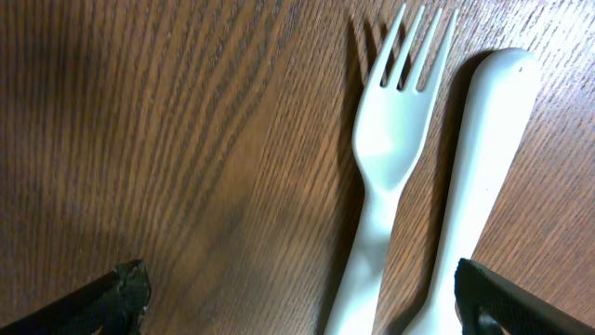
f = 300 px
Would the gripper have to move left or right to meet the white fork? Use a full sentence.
Relative to the gripper, the white fork is on the right.
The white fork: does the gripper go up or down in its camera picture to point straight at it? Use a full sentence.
For the jaws to point directly at the white fork, the camera frame direction is up.
